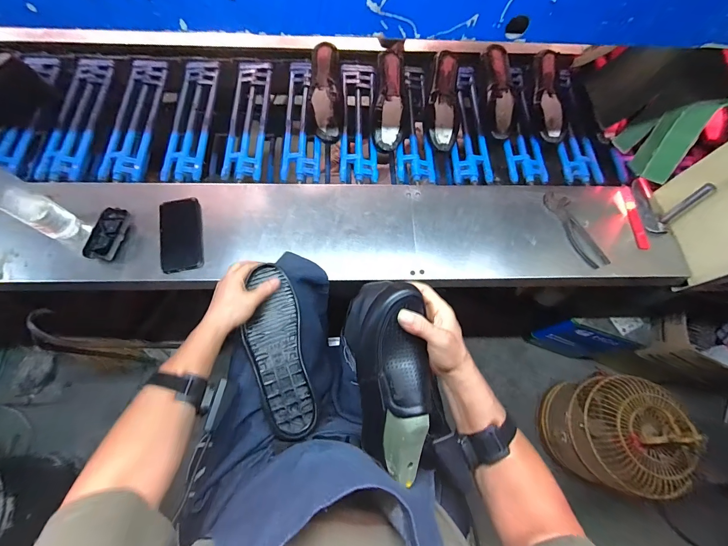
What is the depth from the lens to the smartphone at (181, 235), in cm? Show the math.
Opposite edges: (180, 199), (183, 271)
Real size parallel to the image plane ≈ 14.8 cm
Apparent size = sqrt((183 - 180)^2 + (271 - 199)^2) = 72 px
Focal length ≈ 330 px
Distance = focal length * real size / apparent size = 330 * 14.8 / 72 = 67.8 cm
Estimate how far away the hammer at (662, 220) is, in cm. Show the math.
Opposite edges: (631, 185), (715, 190)
Real size parallel to the image plane ≈ 18.4 cm
Apparent size = sqrt((715 - 631)^2 + (190 - 185)^2) = 84 px
Distance = focal length * real size / apparent size = 330 * 18.4 / 84 = 72.3 cm
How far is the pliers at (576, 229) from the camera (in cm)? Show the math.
Opposite edges: (549, 190), (600, 267)
Real size parallel to the image plane ≈ 20.5 cm
Apparent size = sqrt((600 - 549)^2 + (267 - 190)^2) = 92 px
Distance = focal length * real size / apparent size = 330 * 20.5 / 92 = 73.5 cm
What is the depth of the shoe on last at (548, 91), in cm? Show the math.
Opposite edges: (541, 51), (552, 142)
Real size parallel to the image plane ≈ 24.6 cm
Apparent size = sqrt((552 - 541)^2 + (142 - 51)^2) = 92 px
Distance = focal length * real size / apparent size = 330 * 24.6 / 92 = 88.2 cm
